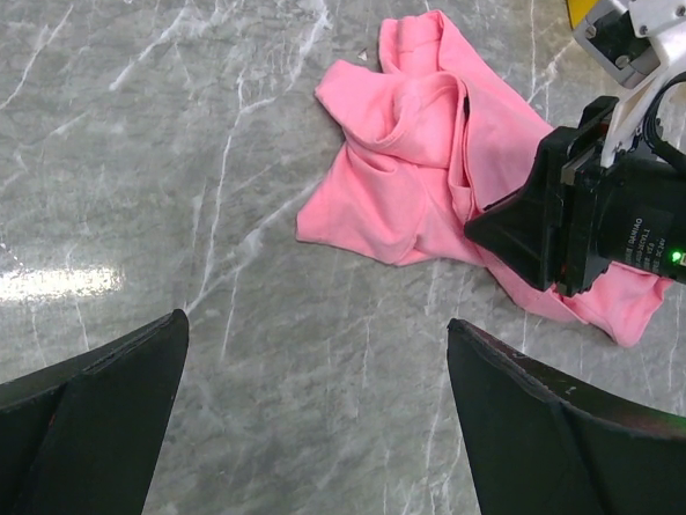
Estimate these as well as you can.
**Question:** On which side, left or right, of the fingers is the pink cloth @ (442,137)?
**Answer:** right

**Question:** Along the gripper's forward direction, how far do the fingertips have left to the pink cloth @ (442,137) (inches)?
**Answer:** 8.8 inches

